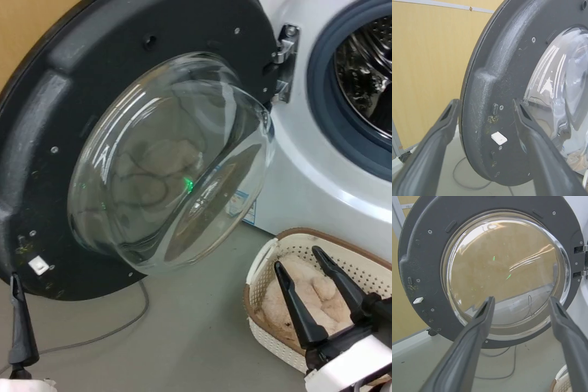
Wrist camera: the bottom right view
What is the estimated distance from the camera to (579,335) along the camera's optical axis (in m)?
0.062

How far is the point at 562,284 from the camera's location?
31.0 cm

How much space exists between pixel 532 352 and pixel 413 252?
2.119 ft

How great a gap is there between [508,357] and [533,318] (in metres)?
0.423

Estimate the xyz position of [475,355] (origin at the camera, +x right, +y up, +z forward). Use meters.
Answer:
(-0.008, -0.033, 0.074)

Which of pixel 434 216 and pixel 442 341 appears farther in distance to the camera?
pixel 442 341

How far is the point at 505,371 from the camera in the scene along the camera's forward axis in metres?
0.617

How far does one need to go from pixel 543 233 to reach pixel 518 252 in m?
0.074

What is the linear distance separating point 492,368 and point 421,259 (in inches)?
22.52

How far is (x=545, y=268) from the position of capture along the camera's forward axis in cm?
30.7

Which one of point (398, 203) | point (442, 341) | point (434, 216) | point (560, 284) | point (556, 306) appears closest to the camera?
point (556, 306)

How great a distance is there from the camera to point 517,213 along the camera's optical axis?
0.274 metres

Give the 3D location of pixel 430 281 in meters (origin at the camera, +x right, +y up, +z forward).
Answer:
(-0.126, 0.028, 0.321)

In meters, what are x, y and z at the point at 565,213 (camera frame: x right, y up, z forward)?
(0.175, 0.190, 0.279)

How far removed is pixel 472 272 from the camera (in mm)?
310

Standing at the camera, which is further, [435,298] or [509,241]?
[435,298]

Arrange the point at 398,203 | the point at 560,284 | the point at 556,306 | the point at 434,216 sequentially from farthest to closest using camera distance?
the point at 398,203
the point at 560,284
the point at 434,216
the point at 556,306

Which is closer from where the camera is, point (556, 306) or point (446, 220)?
point (556, 306)

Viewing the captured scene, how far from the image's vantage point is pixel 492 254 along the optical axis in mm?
296

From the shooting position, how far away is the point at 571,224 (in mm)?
289

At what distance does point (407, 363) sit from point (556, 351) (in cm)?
80.4

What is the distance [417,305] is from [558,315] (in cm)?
33.3

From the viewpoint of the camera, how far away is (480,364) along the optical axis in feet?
2.247
